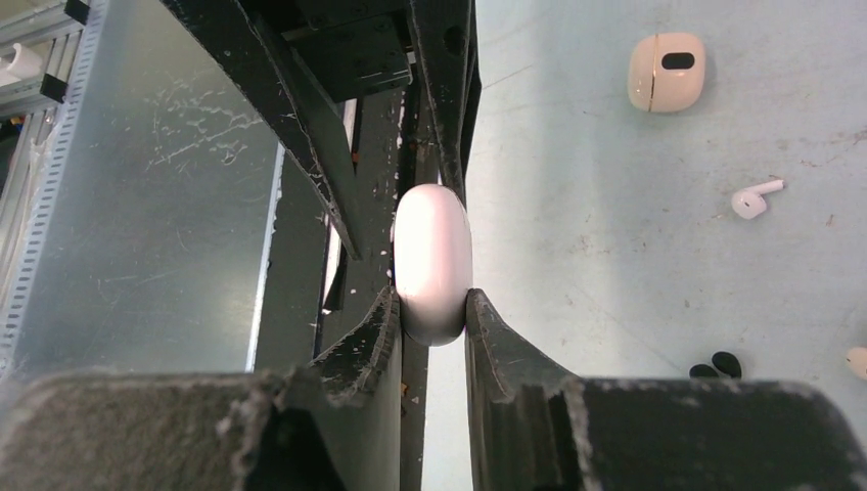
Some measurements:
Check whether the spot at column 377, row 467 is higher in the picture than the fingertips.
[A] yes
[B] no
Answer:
[B] no
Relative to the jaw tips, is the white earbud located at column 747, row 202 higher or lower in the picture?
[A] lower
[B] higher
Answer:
[B] higher
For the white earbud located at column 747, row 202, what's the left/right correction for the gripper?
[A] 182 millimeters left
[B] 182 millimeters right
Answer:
[B] 182 millimeters right
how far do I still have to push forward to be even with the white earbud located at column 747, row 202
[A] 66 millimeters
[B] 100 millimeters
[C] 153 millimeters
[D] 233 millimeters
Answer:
[B] 100 millimeters
